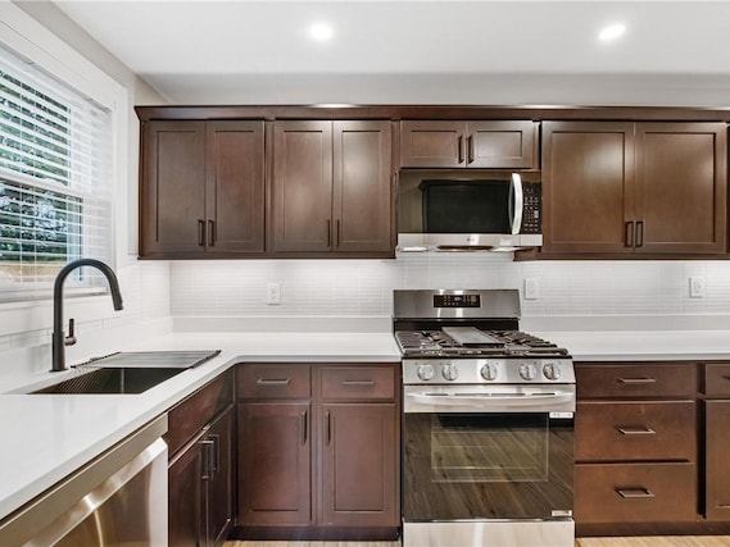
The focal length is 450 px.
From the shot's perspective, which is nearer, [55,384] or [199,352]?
[55,384]

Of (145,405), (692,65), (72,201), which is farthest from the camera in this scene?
(692,65)

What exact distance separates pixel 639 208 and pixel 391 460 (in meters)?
1.82

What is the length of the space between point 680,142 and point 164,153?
2727 mm

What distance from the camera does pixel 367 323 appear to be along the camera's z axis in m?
2.69

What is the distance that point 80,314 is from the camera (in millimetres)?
1909

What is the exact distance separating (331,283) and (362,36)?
1328 millimetres

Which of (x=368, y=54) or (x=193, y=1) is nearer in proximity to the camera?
(x=193, y=1)

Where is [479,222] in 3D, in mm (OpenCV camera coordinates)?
(578, -260, 2287)

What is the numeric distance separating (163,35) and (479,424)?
2.24 metres

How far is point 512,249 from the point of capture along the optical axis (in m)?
2.45

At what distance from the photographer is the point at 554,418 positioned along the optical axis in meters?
2.00

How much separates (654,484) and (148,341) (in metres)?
2.59

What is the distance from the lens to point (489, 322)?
267cm

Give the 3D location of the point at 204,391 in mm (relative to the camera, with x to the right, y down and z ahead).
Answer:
(-602, 443, 1704)

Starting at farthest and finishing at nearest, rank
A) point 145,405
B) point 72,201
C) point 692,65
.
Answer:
point 692,65
point 72,201
point 145,405

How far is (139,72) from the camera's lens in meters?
2.40

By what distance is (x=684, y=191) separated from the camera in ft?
7.83

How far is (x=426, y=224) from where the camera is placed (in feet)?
7.46

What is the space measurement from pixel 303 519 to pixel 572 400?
4.35ft

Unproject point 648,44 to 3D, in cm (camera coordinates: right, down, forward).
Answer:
(134, -108, 213)

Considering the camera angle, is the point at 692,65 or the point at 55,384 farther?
the point at 692,65

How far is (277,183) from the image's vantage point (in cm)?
240
